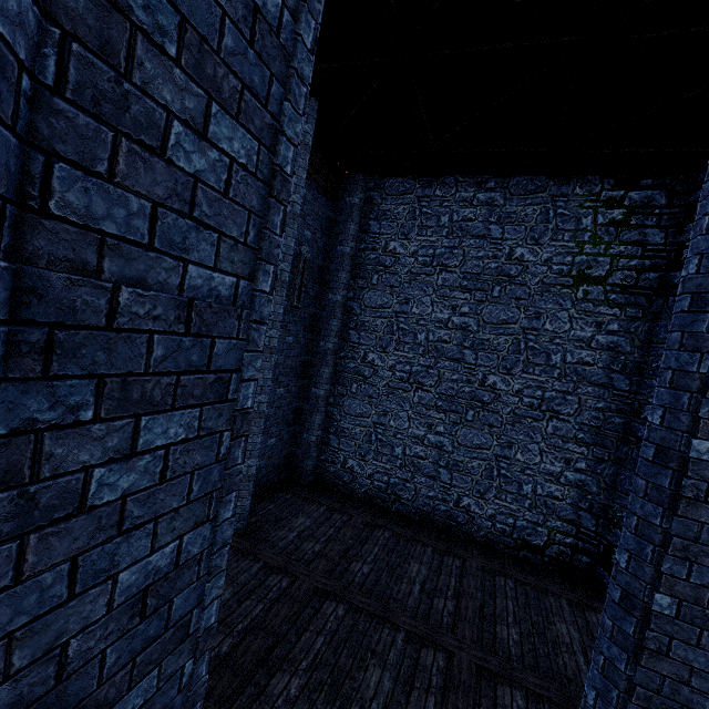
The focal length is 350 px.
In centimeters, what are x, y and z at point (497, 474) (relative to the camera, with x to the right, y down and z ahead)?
(387, 324, 956)

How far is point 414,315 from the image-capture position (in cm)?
1044

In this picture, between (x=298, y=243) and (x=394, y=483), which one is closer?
(x=298, y=243)

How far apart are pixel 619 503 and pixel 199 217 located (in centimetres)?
1037

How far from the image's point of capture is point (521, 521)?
30.7ft

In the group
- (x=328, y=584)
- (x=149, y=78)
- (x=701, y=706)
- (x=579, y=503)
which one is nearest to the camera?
(x=149, y=78)

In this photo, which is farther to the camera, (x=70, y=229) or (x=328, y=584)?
(x=328, y=584)

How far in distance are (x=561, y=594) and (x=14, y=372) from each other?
1048cm

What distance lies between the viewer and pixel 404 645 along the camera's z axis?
235 inches

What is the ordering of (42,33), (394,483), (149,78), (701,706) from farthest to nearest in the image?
(394,483) → (701,706) → (149,78) → (42,33)

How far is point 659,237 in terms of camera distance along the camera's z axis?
830cm

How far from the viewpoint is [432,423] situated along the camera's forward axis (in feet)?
33.5

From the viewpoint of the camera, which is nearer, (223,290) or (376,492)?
(223,290)

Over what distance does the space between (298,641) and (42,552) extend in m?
5.81

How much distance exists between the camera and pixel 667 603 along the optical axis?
10.9 feet

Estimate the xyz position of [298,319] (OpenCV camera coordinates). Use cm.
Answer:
(-163, -102, 1035)

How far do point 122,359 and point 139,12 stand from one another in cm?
128

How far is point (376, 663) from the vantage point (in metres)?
5.54

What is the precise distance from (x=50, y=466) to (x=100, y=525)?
15.5 inches

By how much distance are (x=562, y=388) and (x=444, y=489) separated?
13.6 feet

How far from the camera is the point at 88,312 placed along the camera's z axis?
1.31 m

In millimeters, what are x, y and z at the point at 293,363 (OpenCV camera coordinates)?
(-1828, 280, 10539)

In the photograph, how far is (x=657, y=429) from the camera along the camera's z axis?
3.50m
